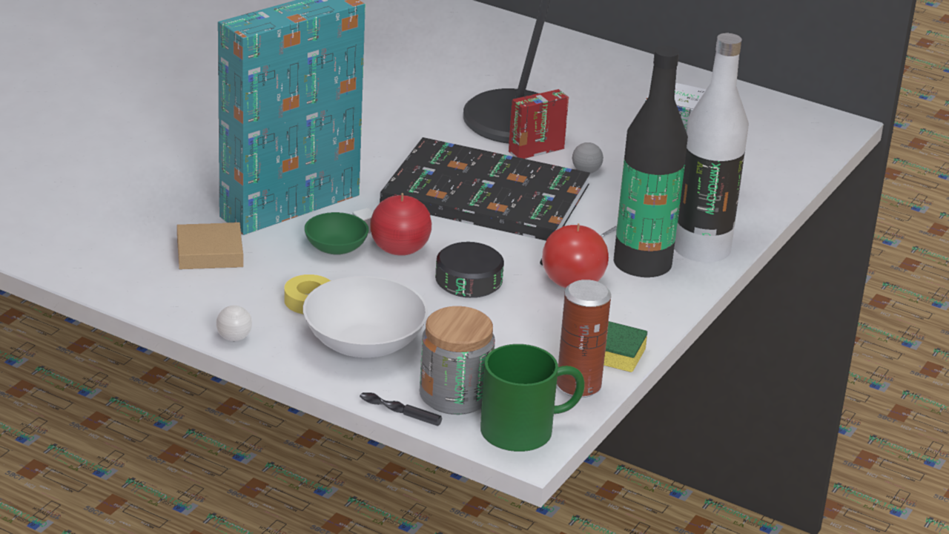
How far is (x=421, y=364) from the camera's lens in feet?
8.036

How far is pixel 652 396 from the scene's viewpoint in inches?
140.55

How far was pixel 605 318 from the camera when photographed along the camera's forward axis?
2444 mm

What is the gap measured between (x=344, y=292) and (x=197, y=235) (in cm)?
23.1

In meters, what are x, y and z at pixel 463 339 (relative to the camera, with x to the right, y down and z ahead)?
(-0.013, 0.081, 2.402)

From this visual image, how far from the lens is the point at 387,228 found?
2.695 m

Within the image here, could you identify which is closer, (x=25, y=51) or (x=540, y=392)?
(x=540, y=392)

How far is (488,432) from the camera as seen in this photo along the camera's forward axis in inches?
94.71

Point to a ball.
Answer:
(233, 322)

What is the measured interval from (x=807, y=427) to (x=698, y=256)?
76.5cm

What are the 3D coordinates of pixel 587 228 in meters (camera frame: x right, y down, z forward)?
(0.141, -0.049, 2.676)

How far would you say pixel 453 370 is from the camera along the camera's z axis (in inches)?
95.01

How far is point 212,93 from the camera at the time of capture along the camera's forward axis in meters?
3.084

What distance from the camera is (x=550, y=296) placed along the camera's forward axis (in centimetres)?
267.7

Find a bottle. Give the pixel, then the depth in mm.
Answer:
(713, 162), 2687 mm

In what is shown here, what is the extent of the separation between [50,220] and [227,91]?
11.75 inches

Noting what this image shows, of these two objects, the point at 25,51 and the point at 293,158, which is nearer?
the point at 293,158

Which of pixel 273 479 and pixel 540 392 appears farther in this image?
pixel 273 479

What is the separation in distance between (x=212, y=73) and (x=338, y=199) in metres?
0.409
